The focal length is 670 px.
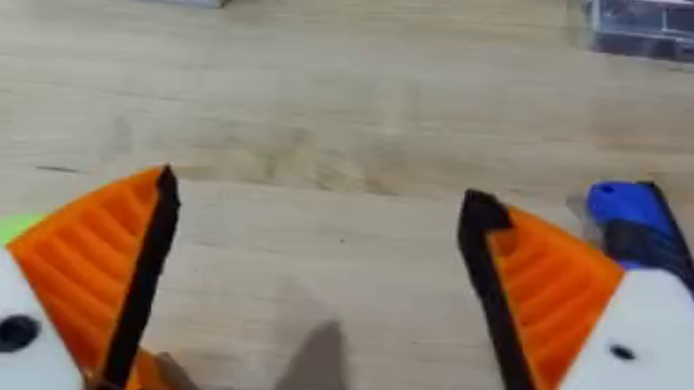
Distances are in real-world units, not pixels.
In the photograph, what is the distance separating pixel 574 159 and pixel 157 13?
325 millimetres

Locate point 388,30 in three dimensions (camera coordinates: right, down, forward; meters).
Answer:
(0.031, -0.123, 0.494)

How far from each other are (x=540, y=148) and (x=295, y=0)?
213 mm

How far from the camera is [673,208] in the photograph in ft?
1.418

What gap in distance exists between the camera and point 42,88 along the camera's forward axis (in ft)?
1.574

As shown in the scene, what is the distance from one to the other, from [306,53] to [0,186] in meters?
0.234

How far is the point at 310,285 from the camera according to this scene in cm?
41.6

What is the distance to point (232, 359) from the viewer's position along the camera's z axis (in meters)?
0.398

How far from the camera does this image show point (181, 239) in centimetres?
42.8

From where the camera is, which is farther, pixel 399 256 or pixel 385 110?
pixel 385 110

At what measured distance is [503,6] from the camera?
1.640 ft

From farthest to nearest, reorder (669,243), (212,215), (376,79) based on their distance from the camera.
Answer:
1. (376,79)
2. (212,215)
3. (669,243)

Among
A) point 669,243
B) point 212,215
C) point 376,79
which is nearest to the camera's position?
point 669,243

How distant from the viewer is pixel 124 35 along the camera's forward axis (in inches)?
19.60

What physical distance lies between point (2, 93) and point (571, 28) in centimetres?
42.2

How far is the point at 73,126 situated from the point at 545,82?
1.102ft

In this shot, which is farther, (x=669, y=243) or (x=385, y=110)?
(x=385, y=110)

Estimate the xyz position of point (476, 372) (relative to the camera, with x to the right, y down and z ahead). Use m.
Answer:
(0.074, 0.102, 0.394)

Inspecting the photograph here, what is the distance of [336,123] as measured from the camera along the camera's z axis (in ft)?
1.518

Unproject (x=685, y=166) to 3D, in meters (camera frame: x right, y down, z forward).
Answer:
(0.219, -0.019, 0.444)

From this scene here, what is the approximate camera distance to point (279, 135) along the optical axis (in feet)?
1.508

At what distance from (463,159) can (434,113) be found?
39 mm

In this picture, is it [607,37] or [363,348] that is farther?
[607,37]
